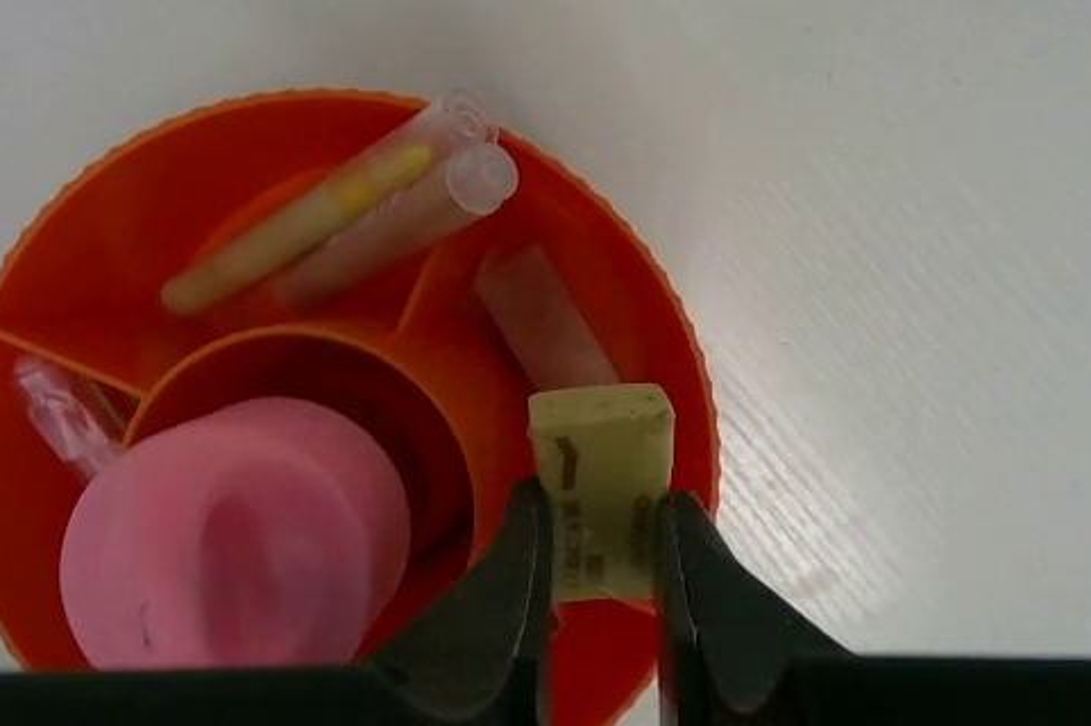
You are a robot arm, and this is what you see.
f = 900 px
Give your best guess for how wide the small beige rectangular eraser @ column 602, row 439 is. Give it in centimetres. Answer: Around 1.8 cm, I'd say.
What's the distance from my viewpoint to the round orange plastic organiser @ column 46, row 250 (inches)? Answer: Looks like 6.8 in.
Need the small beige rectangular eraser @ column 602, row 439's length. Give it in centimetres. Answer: 3.4 cm end to end.
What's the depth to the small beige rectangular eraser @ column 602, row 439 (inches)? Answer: Around 5.1 in.
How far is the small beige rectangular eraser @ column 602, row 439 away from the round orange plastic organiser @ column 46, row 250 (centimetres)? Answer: 12.1 cm
